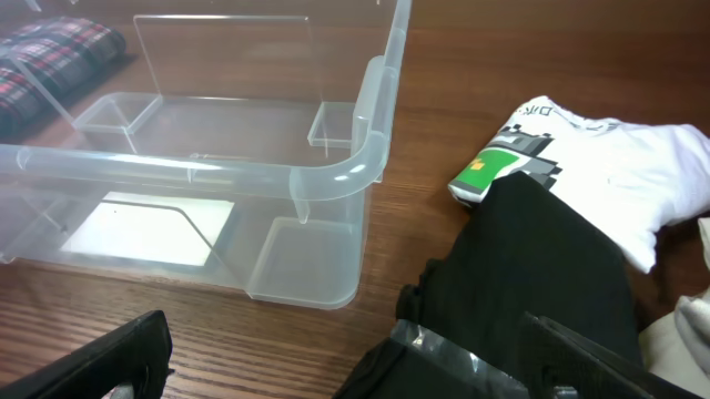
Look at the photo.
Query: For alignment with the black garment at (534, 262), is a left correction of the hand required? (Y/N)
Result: N
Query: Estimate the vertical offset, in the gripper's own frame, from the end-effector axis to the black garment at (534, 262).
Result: 3.7 cm down.
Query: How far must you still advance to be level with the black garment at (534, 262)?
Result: About 8.5 cm.
